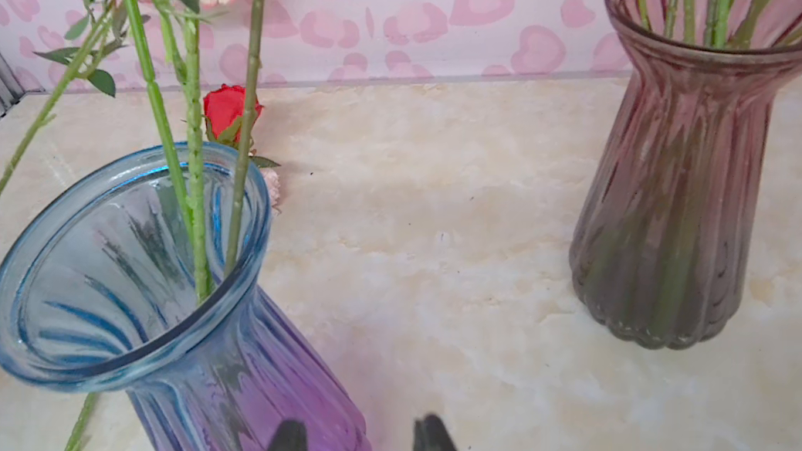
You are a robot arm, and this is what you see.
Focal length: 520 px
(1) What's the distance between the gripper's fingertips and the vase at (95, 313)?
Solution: About 14.3 centimeters.
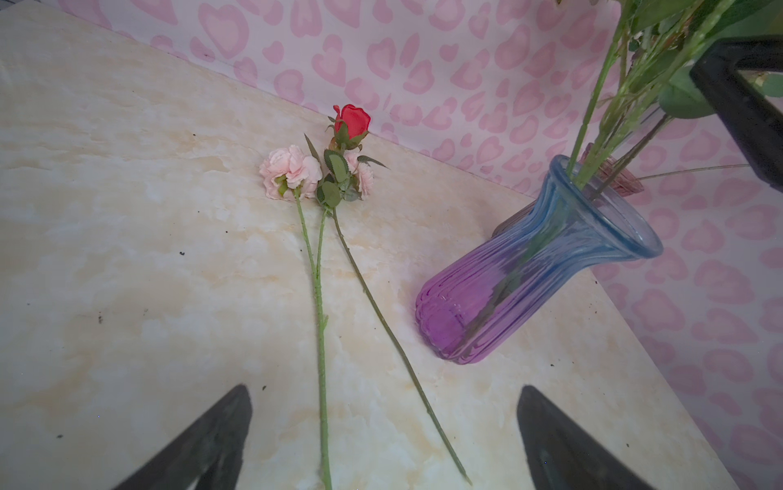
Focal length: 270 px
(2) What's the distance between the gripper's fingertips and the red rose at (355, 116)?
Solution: About 38.3 centimeters.
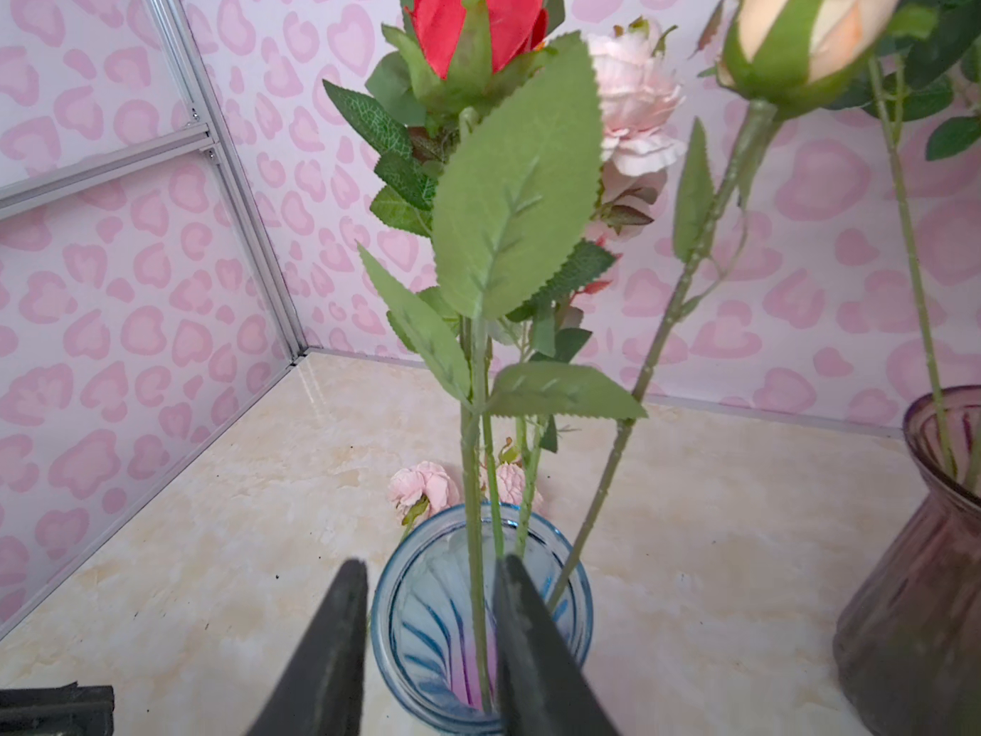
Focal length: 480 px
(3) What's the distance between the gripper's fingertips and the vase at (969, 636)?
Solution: About 33.7 centimeters.
